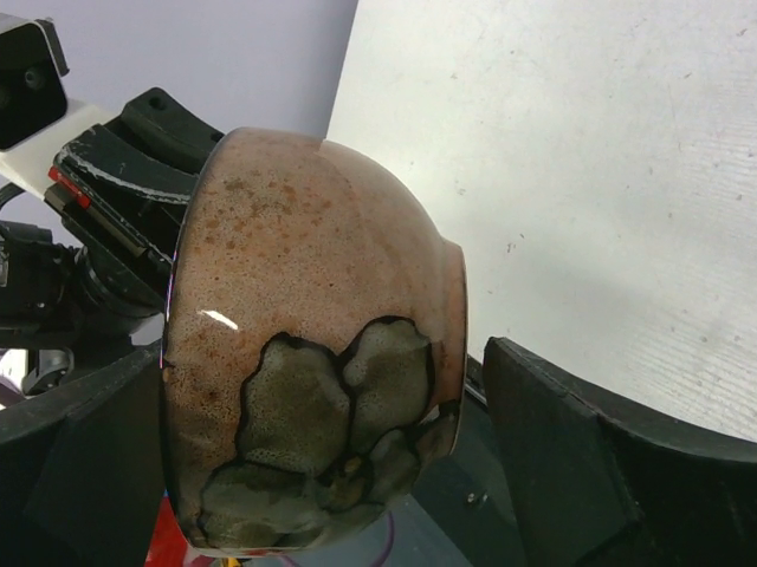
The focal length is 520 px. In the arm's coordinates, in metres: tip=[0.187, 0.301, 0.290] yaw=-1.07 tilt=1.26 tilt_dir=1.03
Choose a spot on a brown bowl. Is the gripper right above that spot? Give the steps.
Brown bowl: at (315, 343)
Where the gripper would land: (740, 335)
Gap right in the picture ≈ 0.033 m (measured in the arm's xy plane; from this camera angle, the point appears left of the landing spot)
Gap up in the picture ≈ 0.002 m
Picture right, in the arm's axes = (cos(yaw), sin(yaw)) = (cos(-1.07), sin(-1.07)) = (0.480, -0.877)
Picture up, in the arm's axes = (-sin(yaw), cos(yaw)) = (0.877, 0.480)
Move = gap right · picture right + gap up · picture up = 0.033 · (0.480, -0.877) + 0.002 · (0.877, 0.480) = (0.018, -0.028) m
Target = tip + move = (0.187, 0.301) + (0.018, -0.028) = (0.205, 0.273) m
Length of the move = √(0.018² + (-0.028)²) = 0.033 m
Lined up (within 0.02 m)? 0.033 ≥ 0.02, so no
